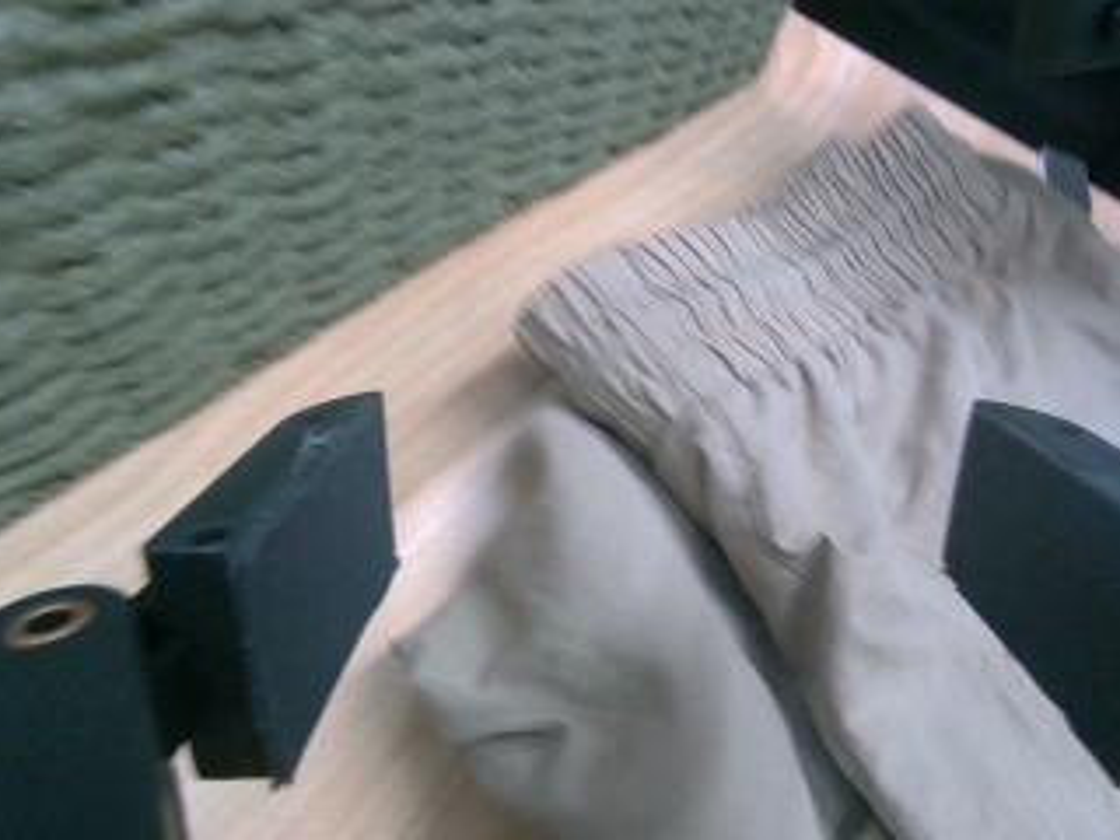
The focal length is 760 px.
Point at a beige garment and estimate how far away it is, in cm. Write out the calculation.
Location: (593, 691)
Endpoints: (484, 787), (723, 603)
Apparent span = √((723 - 484)² + (787 - 603)²) = 302 px
True span ≈ 5.6 cm
Distance from the camera = focal length · true span / apparent span = 760 · 5.6 / 302 = 14.1 cm
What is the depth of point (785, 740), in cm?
13.9
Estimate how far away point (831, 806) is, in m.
0.137
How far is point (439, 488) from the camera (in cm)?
19.1
